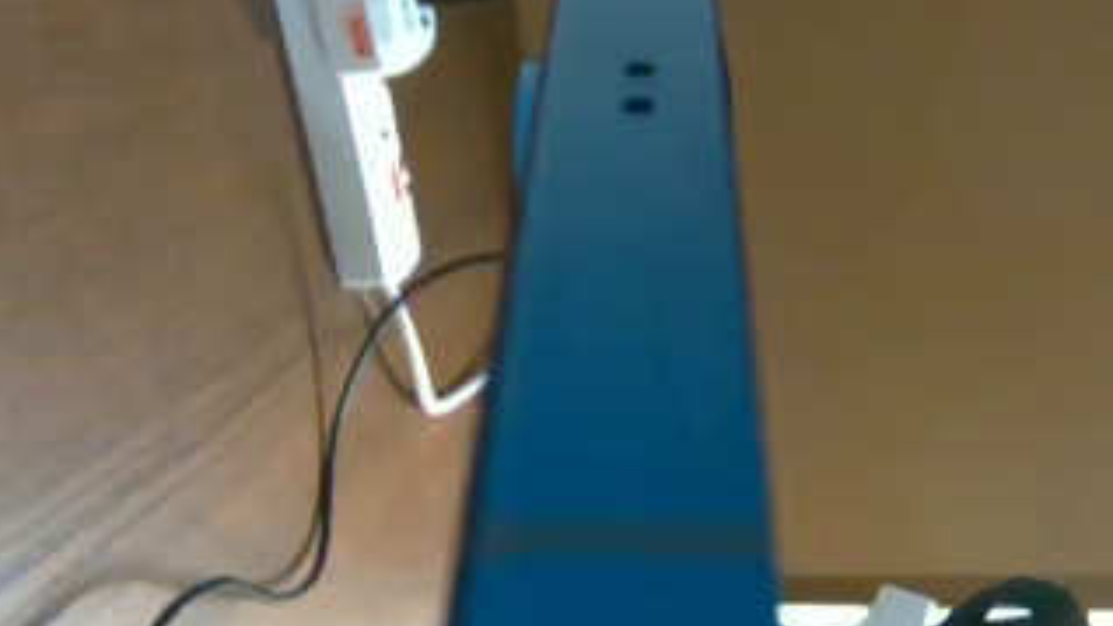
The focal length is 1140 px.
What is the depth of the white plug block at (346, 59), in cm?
52.1
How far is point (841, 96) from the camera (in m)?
0.865
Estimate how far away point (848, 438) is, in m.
0.958
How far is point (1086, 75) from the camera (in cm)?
83.1
